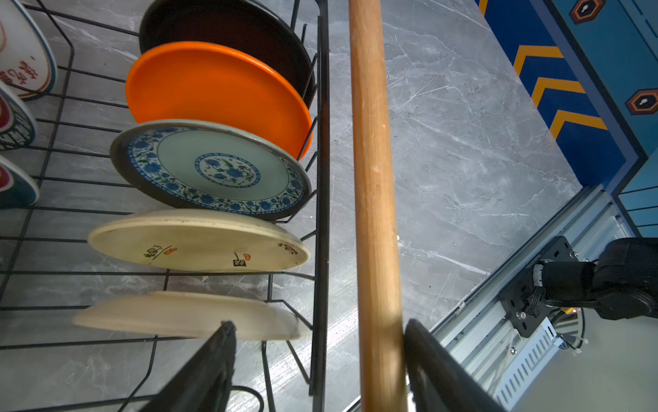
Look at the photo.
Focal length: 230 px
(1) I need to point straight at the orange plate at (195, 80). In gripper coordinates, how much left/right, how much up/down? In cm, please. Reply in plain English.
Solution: The in-plane displacement from the gripper axis to the orange plate at (195, 80) amounts to 8.9 cm left and 8.6 cm up.
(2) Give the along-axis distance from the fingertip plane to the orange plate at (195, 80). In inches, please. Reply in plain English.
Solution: The forward distance from the fingertips along the gripper's axis to the orange plate at (195, 80) is 5.0 in.
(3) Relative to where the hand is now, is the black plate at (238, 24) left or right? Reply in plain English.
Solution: The side of the gripper that the black plate at (238, 24) is on is the left.
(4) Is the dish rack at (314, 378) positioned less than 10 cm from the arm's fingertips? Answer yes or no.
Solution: Yes.
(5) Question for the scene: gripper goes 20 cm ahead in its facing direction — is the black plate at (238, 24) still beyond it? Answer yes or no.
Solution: No.
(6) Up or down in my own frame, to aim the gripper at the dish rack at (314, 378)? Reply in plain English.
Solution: In gripper coordinates, the vertical direction toward the dish rack at (314, 378) is down.
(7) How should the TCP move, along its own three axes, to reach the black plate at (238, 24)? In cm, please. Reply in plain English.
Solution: The TCP reaches the black plate at (238, 24) after a tool-frame translation of 5.9 cm left, 12.1 cm up and 14.9 cm forward.
